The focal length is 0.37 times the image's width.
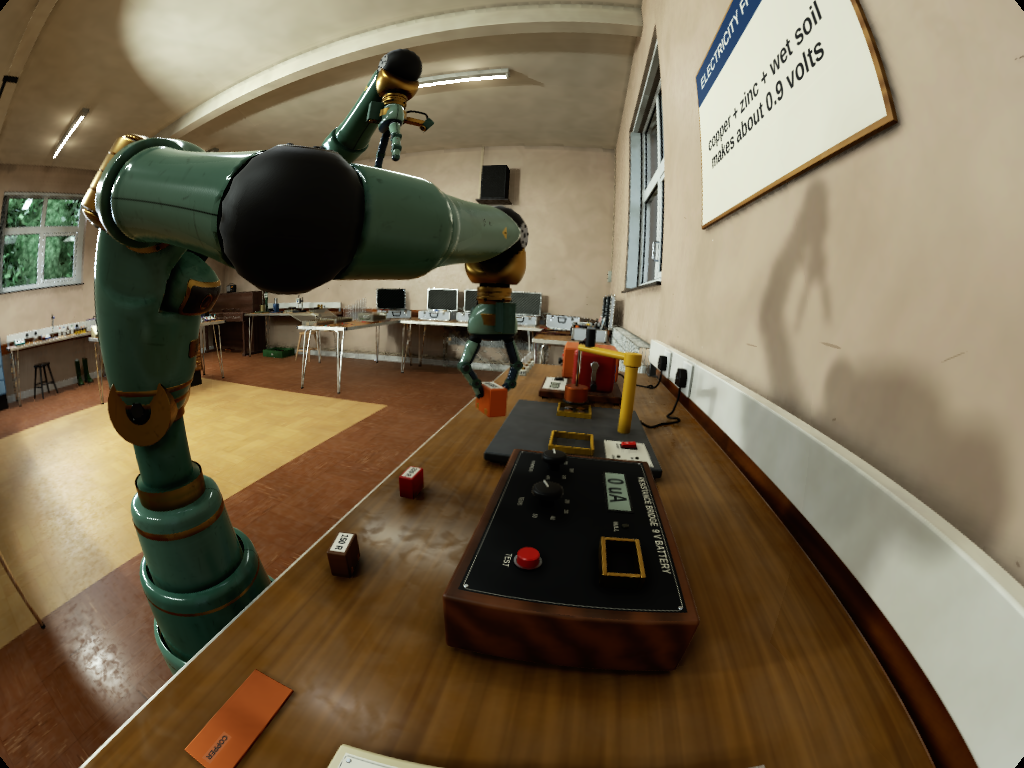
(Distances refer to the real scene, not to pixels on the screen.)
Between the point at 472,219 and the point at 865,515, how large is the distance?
17.65 inches

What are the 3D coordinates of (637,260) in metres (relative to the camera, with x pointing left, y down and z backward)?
(-1.105, -1.088, -3.119)

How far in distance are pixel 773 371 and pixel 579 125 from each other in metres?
4.558

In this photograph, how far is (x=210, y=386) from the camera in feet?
11.843

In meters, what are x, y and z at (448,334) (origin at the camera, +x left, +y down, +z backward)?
(0.927, -0.723, -5.489)

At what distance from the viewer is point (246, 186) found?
13.3cm

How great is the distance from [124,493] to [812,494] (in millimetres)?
2819

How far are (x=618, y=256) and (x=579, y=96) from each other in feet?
6.043

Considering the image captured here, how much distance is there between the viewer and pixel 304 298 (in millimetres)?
5820

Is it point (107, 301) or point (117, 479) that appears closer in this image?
point (107, 301)

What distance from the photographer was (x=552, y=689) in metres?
0.224

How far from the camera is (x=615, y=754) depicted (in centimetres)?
16.3

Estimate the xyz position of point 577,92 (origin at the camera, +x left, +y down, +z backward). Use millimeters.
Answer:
(-672, -2991, -3082)

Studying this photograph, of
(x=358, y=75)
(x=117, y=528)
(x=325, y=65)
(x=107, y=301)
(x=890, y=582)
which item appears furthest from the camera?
(x=358, y=75)

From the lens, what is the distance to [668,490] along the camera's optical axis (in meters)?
0.556

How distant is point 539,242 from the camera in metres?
4.981

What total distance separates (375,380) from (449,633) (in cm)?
448.4

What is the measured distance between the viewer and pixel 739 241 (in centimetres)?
76.1

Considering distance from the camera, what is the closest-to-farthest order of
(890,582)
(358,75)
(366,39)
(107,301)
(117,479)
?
(890,582) → (107,301) → (117,479) → (366,39) → (358,75)

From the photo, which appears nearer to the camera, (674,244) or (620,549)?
(620,549)

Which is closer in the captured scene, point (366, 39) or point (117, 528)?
point (117, 528)

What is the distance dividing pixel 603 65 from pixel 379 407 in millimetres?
3796

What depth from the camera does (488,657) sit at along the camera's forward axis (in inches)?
10.03
